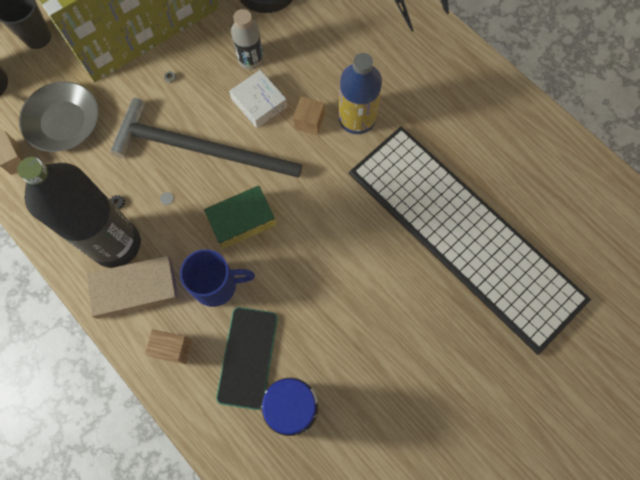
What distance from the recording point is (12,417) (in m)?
1.523

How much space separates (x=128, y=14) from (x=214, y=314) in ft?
1.759

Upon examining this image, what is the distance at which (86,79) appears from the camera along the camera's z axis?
1124mm

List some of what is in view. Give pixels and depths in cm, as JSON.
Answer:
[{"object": "box", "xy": [132, 287], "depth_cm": 97.7}, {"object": "cube", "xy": [309, 115], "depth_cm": 104.9}]

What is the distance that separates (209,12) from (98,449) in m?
1.072

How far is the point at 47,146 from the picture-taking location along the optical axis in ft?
3.496

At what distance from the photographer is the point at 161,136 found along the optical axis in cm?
106.0

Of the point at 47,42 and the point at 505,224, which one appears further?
the point at 47,42

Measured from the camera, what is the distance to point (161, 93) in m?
1.114

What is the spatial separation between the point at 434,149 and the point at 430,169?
50 millimetres

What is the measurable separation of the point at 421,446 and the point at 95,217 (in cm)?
59.1

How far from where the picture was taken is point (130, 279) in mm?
981

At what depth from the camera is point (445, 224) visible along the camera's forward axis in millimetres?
1015

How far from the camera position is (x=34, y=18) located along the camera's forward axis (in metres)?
1.074

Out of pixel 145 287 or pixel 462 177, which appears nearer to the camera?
pixel 145 287

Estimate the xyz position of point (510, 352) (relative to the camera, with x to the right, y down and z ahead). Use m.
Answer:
(0.306, 0.181, 0.967)

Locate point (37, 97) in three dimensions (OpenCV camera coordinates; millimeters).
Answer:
(-513, -259, 1094)

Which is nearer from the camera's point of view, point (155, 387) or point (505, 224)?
point (155, 387)
